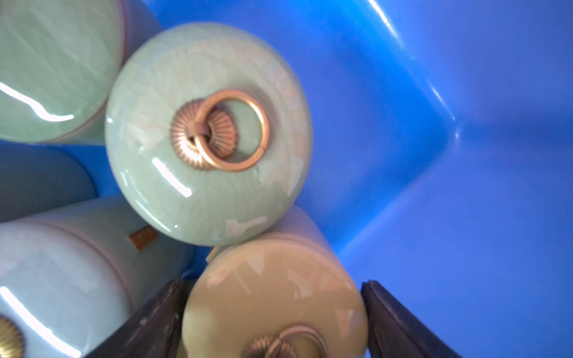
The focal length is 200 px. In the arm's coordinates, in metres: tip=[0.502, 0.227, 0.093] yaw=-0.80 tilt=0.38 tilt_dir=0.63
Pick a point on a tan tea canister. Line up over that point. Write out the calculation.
Tan tea canister: pixel (272, 309)
Spot straight below the gripper: (278, 293)
Error right in the image ≈ -0.004 m
Error up in the image ≈ 0.012 m (as if seen from straight overhead; perspective puts the point's pixel below the landing spot)
Image right, in the arm's axes = (cos(yaw), sin(yaw)) = (cos(-0.80), sin(-0.80)) = (0.697, -0.717)
Image up, in the arm's axes = (-sin(yaw), cos(yaw)) = (0.717, 0.697)
Move = error right * image right + error up * image up = -0.004 * (0.697, -0.717) + 0.012 * (0.717, 0.697) = (0.006, 0.011) m
New position = tip + move = (0.502, 0.227) + (0.006, 0.011) = (0.508, 0.238) m
Length of the move = sqrt(0.006^2 + 0.011^2) = 0.013 m
Lined up already (within 0.02 m)? 0.013 < 0.02, so yes
